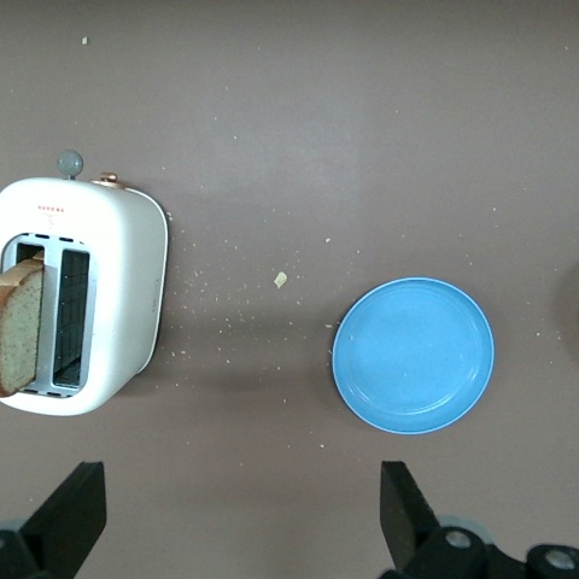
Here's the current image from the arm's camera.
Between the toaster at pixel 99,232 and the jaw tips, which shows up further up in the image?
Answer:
the toaster at pixel 99,232
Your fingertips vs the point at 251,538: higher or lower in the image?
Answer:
higher
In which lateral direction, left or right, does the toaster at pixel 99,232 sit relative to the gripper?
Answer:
left
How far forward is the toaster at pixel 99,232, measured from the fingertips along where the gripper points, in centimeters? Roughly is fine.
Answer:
around 26 cm
